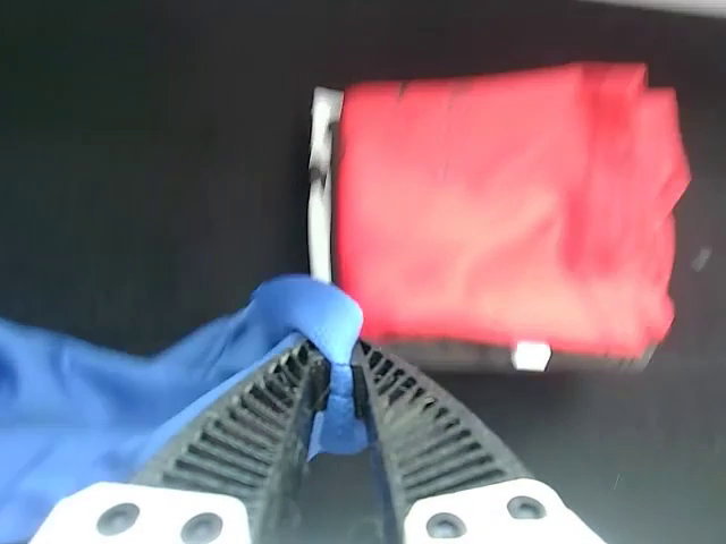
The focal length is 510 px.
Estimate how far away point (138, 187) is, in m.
0.302
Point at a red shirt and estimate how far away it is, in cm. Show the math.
Pixel: (499, 227)
Edges: (308, 240), (675, 207)
Size in pixels = √((675 − 308)² + (240 − 207)²) = 368 px
Real size ≈ 19.3 cm
Depth = focal length × real size / size in pixels = 510 × 19.3 / 368 = 26.7 cm
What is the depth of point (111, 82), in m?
0.319
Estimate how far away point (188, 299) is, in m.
0.288
